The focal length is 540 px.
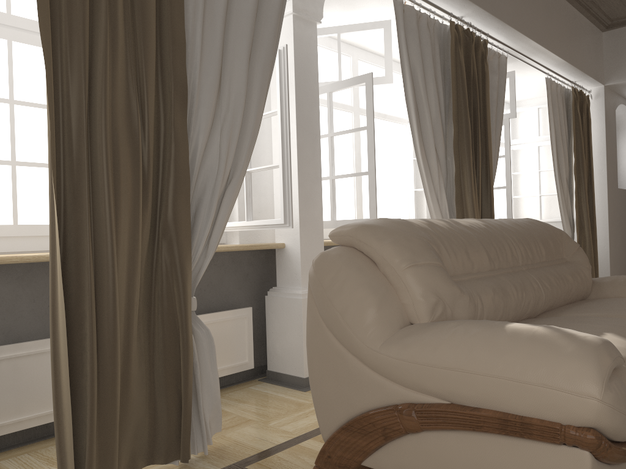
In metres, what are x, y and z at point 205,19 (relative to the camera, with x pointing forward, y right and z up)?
(2.15, -0.43, 0.85)

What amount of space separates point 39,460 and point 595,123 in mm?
5789

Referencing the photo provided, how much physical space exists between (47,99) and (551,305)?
7.24 feet

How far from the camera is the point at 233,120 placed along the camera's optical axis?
2.23 meters

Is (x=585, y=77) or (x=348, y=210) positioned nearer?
(x=348, y=210)

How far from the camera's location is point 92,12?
5.79ft

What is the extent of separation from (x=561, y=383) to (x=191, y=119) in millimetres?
1573

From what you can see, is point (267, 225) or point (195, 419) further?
point (267, 225)

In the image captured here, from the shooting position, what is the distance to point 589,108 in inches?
219

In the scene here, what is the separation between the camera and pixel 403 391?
166 centimetres

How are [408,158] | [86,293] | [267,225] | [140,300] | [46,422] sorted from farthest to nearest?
[408,158]
[267,225]
[46,422]
[140,300]
[86,293]

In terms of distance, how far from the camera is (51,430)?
2.37 metres

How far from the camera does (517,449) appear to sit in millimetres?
1423

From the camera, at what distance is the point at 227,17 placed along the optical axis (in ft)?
7.49

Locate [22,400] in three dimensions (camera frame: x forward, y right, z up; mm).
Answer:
(2195, -1177, -672)

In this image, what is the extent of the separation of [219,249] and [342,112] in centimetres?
183

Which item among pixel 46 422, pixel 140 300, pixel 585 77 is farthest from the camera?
pixel 585 77

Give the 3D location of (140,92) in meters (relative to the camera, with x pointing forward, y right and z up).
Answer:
(1.88, -0.60, 0.49)

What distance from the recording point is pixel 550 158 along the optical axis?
6.03 metres

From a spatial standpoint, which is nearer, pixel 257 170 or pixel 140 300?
pixel 140 300

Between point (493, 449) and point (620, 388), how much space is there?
0.36 m

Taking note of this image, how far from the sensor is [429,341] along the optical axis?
5.30 ft

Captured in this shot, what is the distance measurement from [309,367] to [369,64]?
3079 mm
